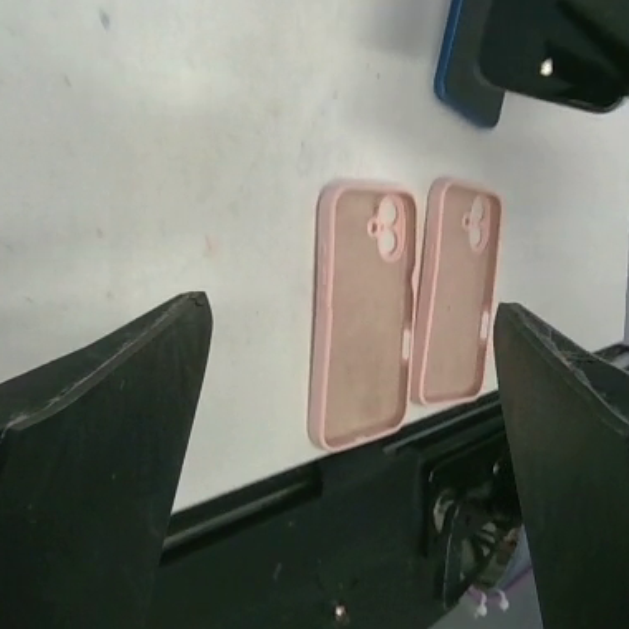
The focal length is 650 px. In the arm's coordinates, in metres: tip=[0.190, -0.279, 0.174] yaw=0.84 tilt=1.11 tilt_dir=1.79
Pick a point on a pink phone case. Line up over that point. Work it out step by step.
Pink phone case: pixel (364, 235)
Where the gripper would land: (51, 261)
Gap right in the picture ≈ 0.179 m
Gap up in the picture ≈ 0.003 m
Picture right, in the arm's axes = (cos(yaw), sin(yaw)) = (cos(0.84), sin(0.84)) = (0.667, 0.745)
Picture up, in the arm's axes = (-sin(yaw), cos(yaw)) = (-0.745, 0.667)
Move = gap right · picture right + gap up · picture up = 0.179 · (0.667, 0.745) + 0.003 · (-0.745, 0.667) = (0.117, 0.135) m
Goal = tip + move = (0.190, -0.279) + (0.117, 0.135) = (0.307, -0.144) m
Distance to move = √(0.117² + 0.135²) = 0.179 m
Lined up before the move (within 0.02 m)? 0.179 ≥ 0.02, so no
